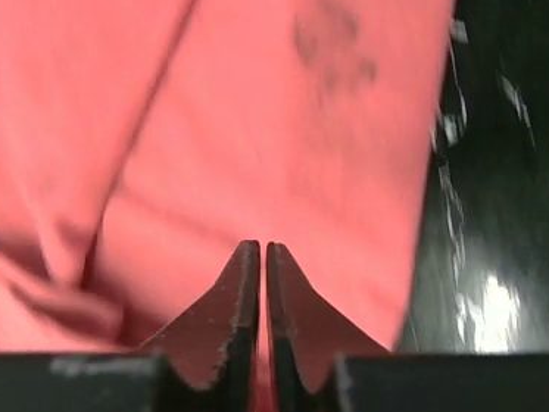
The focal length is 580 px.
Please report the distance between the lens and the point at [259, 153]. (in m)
0.183 m
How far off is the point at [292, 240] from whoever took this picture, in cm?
19.0 cm
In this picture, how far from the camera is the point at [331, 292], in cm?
19.1 cm
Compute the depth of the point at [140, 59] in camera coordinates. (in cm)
18.3 cm
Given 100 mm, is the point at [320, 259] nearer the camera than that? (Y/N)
N
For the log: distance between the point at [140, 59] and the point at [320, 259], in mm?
87 mm
